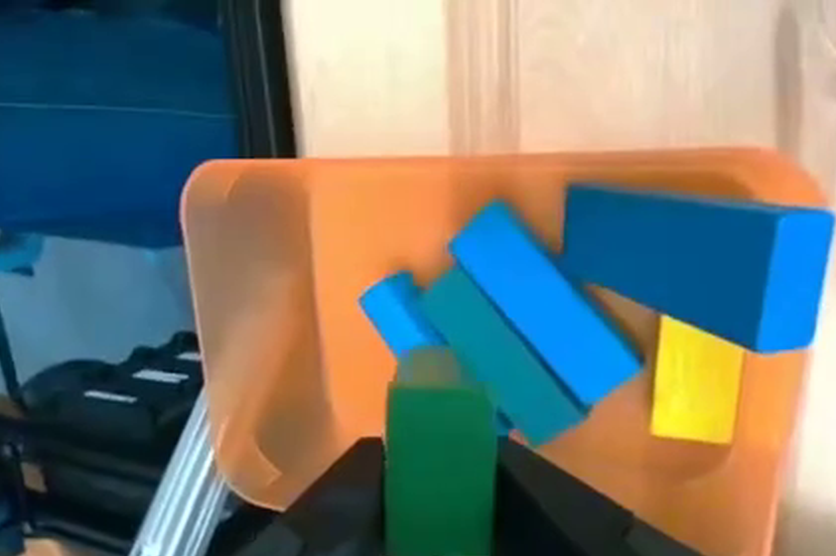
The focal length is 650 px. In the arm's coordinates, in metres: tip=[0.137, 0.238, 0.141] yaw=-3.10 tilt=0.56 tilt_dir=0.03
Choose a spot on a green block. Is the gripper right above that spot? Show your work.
Green block: pixel (439, 473)
Going straight down, the gripper lands at: (623, 295)
Error right in the picture ~ 0.008 m (as if seen from straight overhead; perspective puts the point's pixel left of the landing spot)
Error up in the picture ~ 0.010 m (as if seen from straight overhead; perspective puts the point's pixel below the landing spot)
Picture right, in the arm's axes = (cos(yaw), sin(yaw)) = (cos(-3.10), sin(-3.10)) = (-0.999, -0.042)
Picture up, in the arm's axes = (-sin(yaw), cos(yaw)) = (0.042, -0.999)
Move = error right * picture right + error up * picture up = 0.008 * (-0.999, -0.042) + 0.010 * (0.042, -0.999) = (-0.008, -0.010) m
Target = tip + move = (0.137, 0.238) + (-0.008, -0.010) = (0.129, 0.228) m
Distance to move = sqrt((-0.008)**2 + (-0.010)**2) = 0.013 m
Lined up (within 0.02 m)? 0.013 < 0.02, so yes
